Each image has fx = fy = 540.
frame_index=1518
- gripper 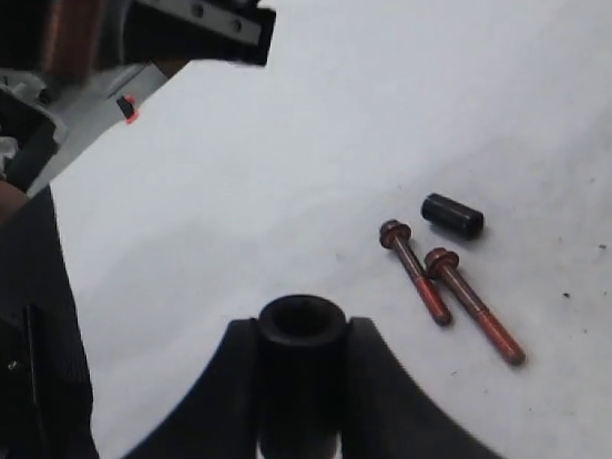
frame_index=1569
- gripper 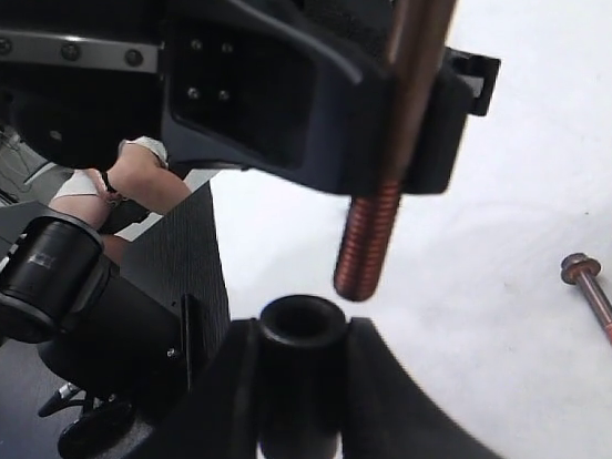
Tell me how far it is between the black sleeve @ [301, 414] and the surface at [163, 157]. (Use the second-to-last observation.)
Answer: roughly 49.4 centimetres
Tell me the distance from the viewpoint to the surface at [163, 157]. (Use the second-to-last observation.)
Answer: Roughly 56.4 centimetres.
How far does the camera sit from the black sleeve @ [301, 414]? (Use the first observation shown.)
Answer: Roughly 10.5 centimetres from the viewpoint.
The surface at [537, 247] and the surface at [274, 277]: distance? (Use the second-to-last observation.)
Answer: My estimate is 17.2 centimetres.
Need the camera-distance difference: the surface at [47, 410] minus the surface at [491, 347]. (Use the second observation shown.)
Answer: by 22.8 centimetres
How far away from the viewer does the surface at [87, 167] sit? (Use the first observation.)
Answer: Depth: 64.1 centimetres.
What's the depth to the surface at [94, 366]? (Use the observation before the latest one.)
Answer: I'd estimate 42.5 centimetres.
